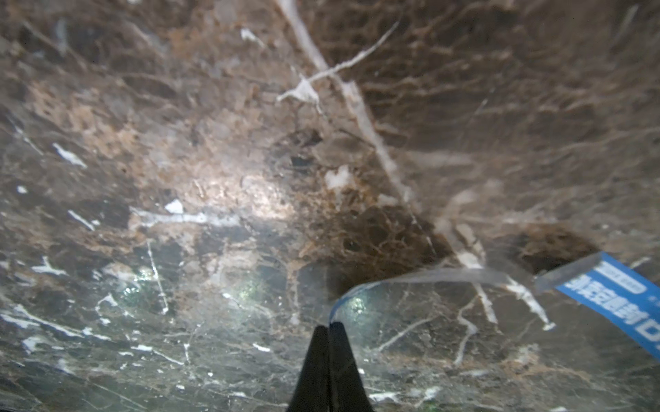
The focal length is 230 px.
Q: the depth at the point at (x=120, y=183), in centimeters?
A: It's 8.2 centimeters away.
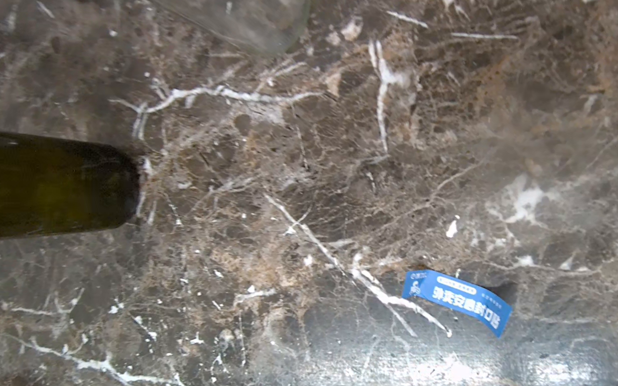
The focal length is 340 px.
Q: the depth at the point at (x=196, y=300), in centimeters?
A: It's 32.6 centimeters away.
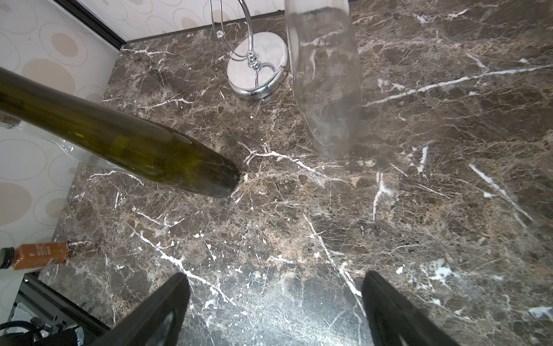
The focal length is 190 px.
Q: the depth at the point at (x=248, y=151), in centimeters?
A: It's 39.1 centimeters away.
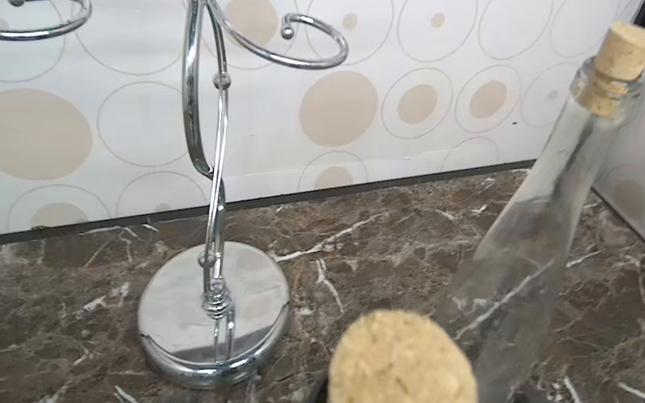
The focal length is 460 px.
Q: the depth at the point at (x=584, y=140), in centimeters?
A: It's 21.6 centimeters away.
